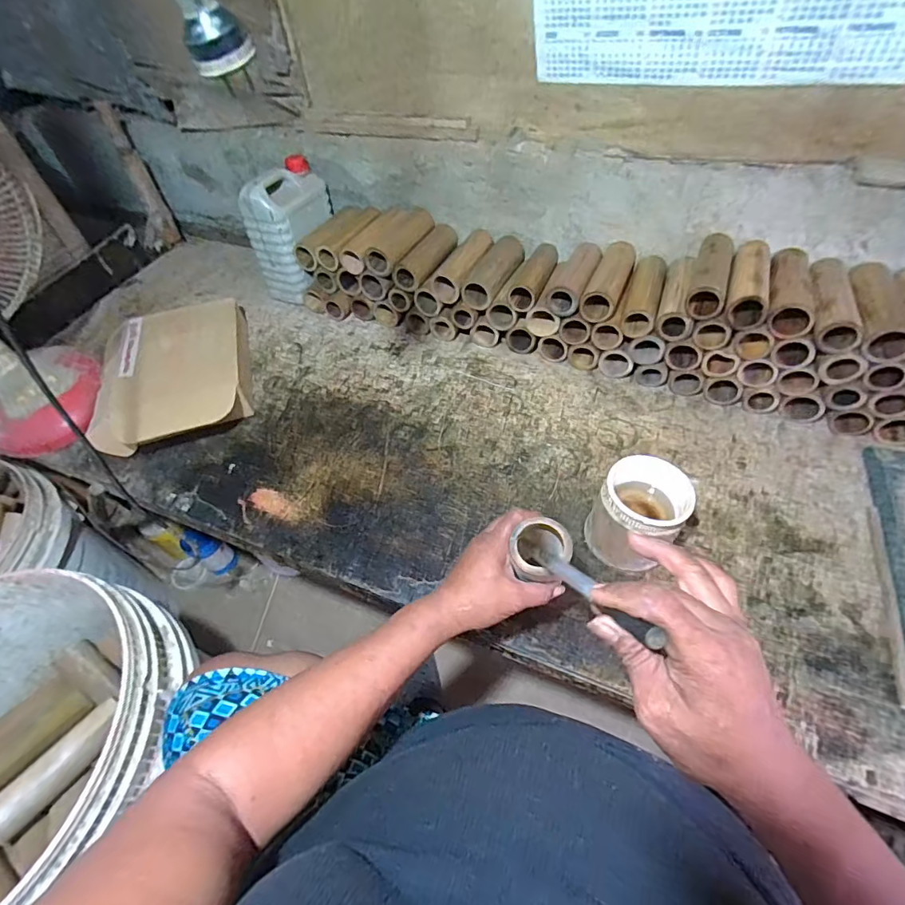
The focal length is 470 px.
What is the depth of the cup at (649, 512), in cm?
57.8
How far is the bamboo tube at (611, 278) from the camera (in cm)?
80.1
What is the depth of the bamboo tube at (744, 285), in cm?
70.9
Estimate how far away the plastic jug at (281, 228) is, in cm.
97.7
